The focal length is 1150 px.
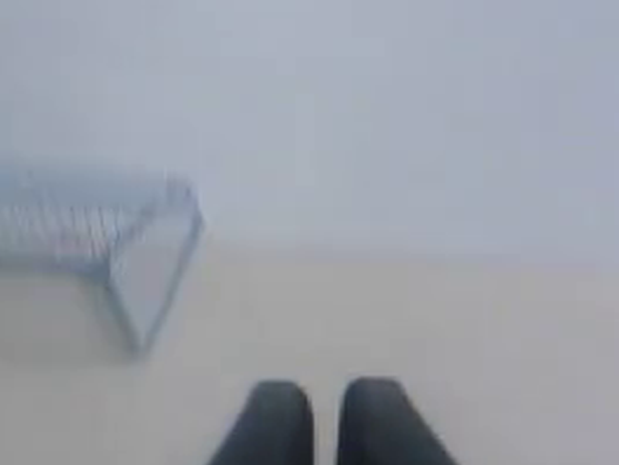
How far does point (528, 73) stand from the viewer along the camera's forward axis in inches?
30.99

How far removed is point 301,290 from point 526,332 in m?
0.170

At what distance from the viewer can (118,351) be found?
747 mm

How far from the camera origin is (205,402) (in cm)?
74.0

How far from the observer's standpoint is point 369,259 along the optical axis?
2.934 ft

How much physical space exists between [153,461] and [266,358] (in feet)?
0.443

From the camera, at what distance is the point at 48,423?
0.676 meters

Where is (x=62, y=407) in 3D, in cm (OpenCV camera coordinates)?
(-14.7, 10.4, 69.1)

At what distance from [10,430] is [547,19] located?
1.393ft

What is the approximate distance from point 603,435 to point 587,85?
0.241 metres

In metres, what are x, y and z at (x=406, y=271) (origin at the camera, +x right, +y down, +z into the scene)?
(0.076, 0.030, 0.900)

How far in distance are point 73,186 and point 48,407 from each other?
0.454ft

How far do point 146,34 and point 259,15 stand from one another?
2.73 inches

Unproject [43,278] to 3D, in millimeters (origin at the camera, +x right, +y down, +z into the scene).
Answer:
(-178, 30, 775)

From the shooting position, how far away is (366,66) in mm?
753

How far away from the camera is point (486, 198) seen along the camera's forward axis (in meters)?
0.862

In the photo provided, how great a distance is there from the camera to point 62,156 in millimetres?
738

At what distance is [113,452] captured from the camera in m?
0.677
